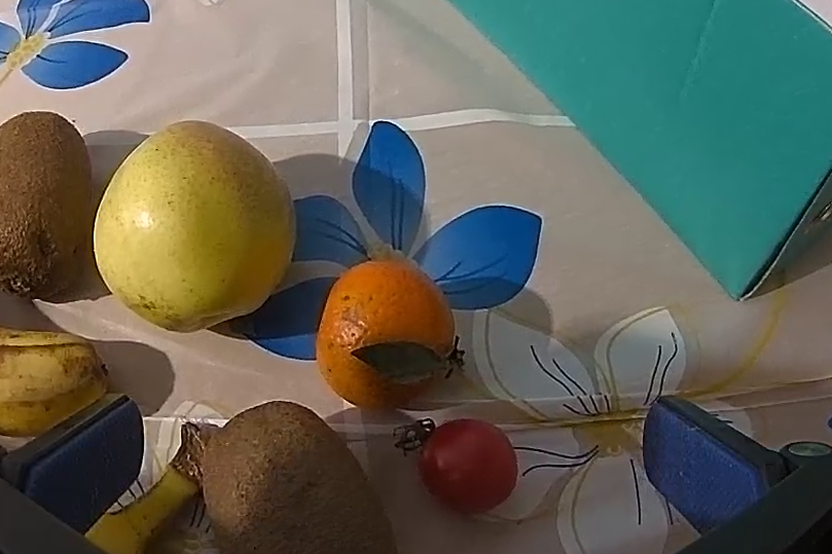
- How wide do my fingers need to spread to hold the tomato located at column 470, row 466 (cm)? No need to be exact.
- About 3 centimeters.
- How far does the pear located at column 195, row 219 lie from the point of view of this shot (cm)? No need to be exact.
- About 21 centimeters.
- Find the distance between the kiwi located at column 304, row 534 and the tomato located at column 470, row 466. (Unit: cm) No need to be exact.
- About 5 centimeters.
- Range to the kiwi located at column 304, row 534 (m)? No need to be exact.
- About 0.18 meters.
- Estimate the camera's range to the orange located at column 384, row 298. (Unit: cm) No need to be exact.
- About 20 centimeters.
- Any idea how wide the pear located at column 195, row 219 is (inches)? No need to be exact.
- About 2 inches.
